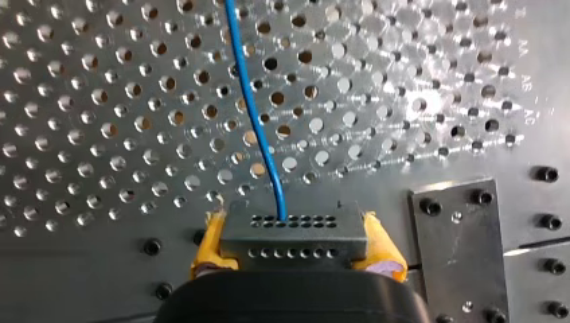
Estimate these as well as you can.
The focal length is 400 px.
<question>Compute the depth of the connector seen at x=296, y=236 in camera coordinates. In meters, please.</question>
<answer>0.108 meters.</answer>
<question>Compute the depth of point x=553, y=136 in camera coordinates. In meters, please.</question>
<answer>0.240 meters.</answer>
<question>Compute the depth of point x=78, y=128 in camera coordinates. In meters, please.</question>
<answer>0.238 meters.</answer>
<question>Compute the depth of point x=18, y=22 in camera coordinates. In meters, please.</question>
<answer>0.227 meters.</answer>
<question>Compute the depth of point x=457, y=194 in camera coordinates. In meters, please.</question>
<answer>0.242 meters.</answer>
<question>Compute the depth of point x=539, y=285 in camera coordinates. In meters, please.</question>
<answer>0.258 meters.</answer>
